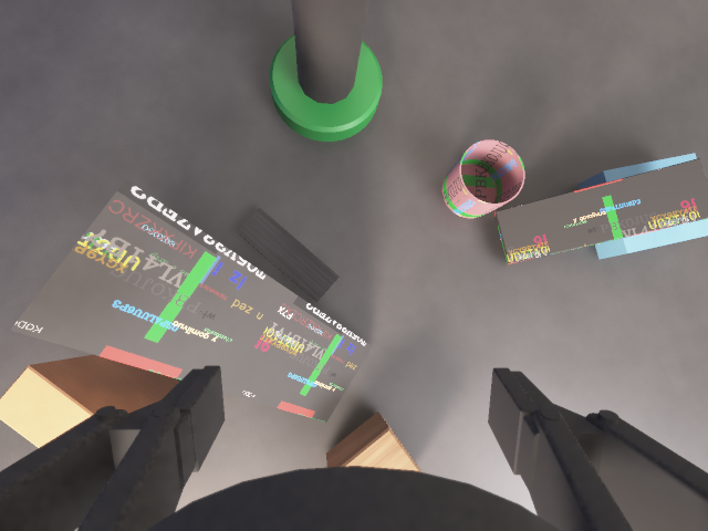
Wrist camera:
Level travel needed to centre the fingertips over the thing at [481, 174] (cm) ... 17.3cm
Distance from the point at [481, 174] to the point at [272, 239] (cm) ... 18.1cm
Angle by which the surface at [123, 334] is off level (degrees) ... 50 degrees
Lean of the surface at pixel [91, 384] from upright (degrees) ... 0 degrees
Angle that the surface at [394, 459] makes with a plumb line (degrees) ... 90 degrees
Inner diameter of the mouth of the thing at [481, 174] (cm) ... 4.7cm
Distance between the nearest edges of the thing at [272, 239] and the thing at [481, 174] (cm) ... 10.7cm
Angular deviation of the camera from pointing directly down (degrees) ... 9 degrees
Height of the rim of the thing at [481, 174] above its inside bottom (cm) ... 4.4cm
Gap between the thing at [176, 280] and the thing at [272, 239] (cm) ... 0.6cm
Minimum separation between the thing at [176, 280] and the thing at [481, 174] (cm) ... 12.8cm
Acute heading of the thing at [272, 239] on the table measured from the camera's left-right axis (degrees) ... 41 degrees
